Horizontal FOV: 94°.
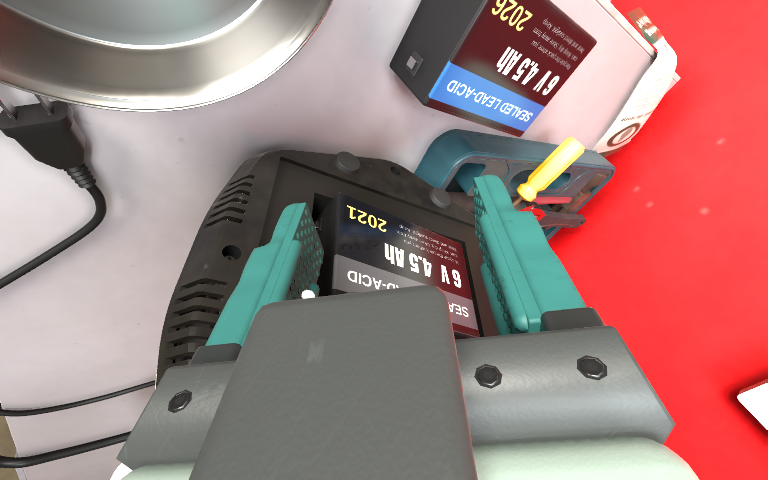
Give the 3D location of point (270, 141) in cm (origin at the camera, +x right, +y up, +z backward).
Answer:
(-7.0, 6.1, -22.2)

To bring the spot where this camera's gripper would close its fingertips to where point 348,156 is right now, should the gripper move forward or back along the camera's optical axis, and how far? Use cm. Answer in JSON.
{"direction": "forward", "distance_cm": 7.2}

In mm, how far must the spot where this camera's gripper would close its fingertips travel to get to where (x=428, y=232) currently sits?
80

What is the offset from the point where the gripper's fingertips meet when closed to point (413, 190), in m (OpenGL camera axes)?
(0.016, 0.024, -0.090)

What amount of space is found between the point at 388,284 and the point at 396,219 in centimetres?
4.9

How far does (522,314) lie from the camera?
3.46 inches

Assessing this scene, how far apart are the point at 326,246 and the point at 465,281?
93mm

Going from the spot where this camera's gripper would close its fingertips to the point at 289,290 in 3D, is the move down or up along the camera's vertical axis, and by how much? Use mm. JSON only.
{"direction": "down", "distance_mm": 27}

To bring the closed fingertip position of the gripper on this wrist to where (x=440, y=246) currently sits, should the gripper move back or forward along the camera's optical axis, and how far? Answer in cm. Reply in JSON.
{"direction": "forward", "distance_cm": 7.5}

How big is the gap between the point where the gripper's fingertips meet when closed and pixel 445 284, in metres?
0.076

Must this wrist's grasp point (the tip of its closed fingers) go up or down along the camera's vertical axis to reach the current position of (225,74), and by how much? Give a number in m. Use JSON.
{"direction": "up", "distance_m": 0.059}

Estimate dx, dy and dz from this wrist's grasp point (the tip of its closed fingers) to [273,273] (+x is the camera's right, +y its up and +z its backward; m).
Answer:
(-0.040, -0.021, 0.040)

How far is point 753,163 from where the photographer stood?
13.95 inches

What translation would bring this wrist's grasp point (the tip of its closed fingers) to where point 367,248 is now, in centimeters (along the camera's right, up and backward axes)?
(-1.3, -1.5, -3.6)

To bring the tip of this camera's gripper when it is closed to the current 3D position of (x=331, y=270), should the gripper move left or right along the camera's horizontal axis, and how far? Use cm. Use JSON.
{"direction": "left", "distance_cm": 2.9}

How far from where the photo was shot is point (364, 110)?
0.771ft

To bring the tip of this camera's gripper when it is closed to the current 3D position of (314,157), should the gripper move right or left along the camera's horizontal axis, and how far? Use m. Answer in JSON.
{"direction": "left", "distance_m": 0.046}

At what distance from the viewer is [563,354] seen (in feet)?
0.217

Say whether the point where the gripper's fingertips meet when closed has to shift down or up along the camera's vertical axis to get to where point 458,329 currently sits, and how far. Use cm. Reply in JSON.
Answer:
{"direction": "down", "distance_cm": 6.0}

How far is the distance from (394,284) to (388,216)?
47 mm
